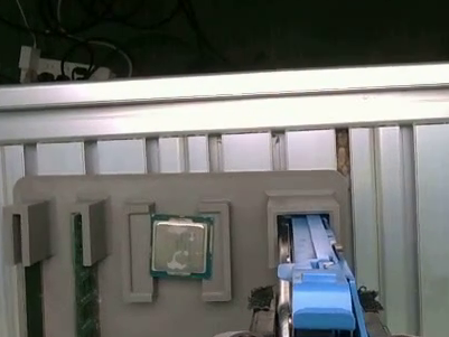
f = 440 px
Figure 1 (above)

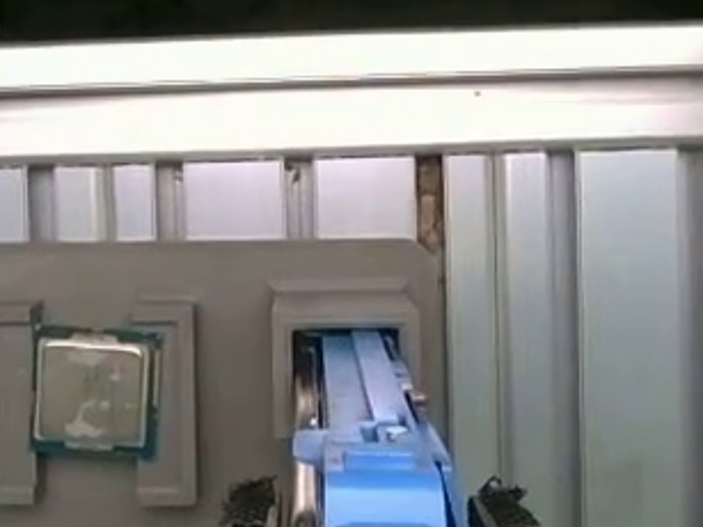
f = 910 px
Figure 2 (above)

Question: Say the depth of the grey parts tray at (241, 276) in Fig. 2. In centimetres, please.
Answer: Approx. 27.0 cm

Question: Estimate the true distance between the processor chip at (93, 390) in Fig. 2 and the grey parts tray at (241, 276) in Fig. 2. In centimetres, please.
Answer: Approx. 5.4 cm

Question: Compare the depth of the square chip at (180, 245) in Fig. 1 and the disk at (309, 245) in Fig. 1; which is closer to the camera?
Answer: The disk

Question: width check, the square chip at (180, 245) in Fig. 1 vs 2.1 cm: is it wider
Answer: Yes

